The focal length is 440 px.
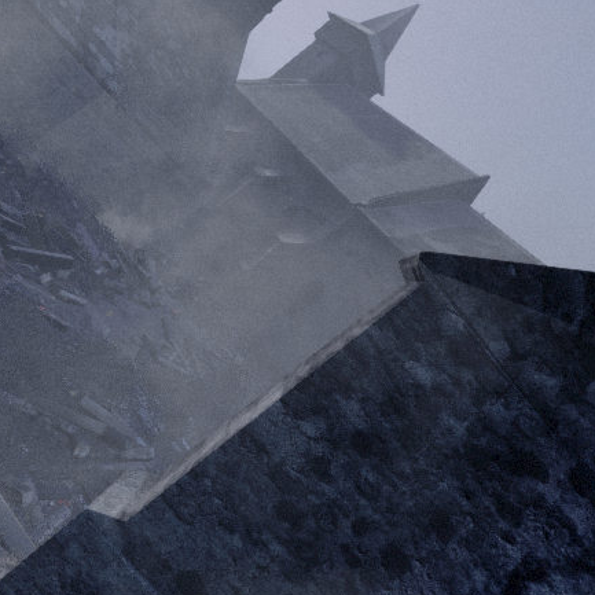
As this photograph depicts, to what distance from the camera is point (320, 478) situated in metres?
2.58

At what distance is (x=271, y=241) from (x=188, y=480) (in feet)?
51.9

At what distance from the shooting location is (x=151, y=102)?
14.3 meters

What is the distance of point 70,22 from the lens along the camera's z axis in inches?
481

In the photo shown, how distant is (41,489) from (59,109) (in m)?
11.8

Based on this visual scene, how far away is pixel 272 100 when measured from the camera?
82.8ft

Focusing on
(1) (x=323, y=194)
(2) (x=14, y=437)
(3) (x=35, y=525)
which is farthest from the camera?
(1) (x=323, y=194)

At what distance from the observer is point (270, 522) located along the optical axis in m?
2.61

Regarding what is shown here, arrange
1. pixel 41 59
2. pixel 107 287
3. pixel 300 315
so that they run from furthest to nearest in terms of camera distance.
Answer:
pixel 300 315 → pixel 41 59 → pixel 107 287

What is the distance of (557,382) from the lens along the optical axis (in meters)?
2.51

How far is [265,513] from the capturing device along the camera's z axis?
2.60 meters

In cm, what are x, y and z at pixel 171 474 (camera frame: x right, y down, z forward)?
(-84, 118, 289)

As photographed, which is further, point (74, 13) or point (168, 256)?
point (168, 256)

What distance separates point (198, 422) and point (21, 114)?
10.3 metres

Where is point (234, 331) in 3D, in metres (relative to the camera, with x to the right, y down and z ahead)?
(-2.57, 1.43, 18.01)

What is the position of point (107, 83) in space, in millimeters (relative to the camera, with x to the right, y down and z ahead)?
(-5520, -6231, 13205)

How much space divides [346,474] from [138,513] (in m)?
1.29

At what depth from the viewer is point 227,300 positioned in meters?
18.4

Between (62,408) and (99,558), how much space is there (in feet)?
12.6

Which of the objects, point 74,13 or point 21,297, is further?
point 74,13

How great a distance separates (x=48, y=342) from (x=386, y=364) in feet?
21.1

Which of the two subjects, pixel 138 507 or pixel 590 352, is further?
pixel 138 507

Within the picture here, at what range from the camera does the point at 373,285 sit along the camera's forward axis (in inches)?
668
